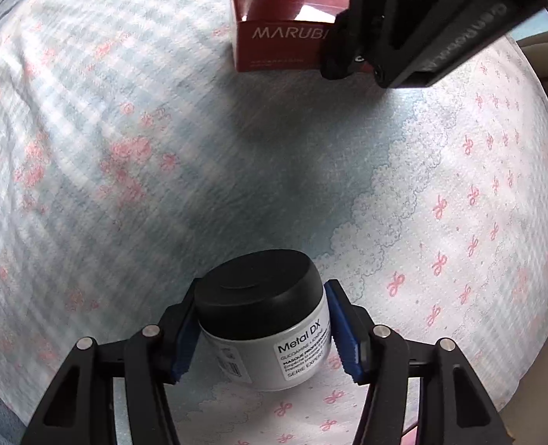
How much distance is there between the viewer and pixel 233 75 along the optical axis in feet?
0.382

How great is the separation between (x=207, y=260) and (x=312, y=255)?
0.185ft

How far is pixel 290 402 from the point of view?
134 mm

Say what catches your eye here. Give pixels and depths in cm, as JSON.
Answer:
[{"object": "jar", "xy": [264, 320], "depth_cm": 7.4}]

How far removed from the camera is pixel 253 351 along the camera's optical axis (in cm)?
7.4

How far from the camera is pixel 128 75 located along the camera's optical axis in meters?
0.107

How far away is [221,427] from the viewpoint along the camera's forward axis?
0.426ft

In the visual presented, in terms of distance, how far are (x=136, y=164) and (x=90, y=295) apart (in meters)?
0.089

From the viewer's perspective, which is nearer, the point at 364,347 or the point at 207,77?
the point at 364,347

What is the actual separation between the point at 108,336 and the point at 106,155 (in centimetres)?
11.6

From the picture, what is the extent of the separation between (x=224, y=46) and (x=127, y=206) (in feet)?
0.365

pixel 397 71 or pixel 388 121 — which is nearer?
pixel 397 71

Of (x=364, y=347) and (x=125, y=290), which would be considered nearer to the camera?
(x=364, y=347)

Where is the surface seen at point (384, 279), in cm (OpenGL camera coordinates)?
(6.8, -3.5, -13.4)

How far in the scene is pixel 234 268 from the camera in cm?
10.2

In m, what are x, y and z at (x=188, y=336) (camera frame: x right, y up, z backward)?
(-0.032, -0.043, -0.079)

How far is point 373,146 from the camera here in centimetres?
12.8

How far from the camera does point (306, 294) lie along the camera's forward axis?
0.082m
